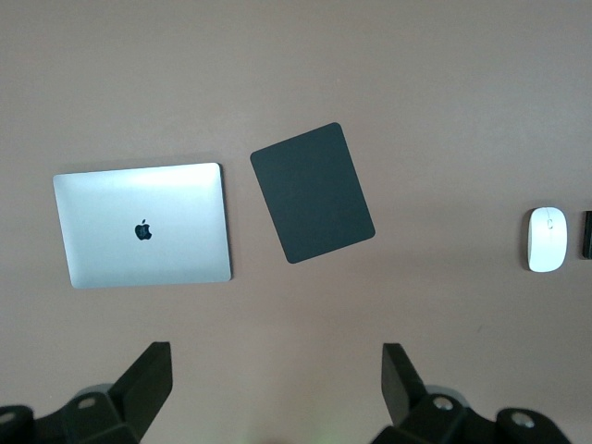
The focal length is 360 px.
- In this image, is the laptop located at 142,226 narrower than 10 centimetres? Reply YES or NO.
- NO
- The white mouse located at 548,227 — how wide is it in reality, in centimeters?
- 6.1 centimetres
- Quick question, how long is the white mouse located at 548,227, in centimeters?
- 11.1 centimetres
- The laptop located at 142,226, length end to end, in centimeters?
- 30.8 centimetres
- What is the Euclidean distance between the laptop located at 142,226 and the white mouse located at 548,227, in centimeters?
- 69.5 centimetres
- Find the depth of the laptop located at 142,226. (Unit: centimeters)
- 63.9 centimetres
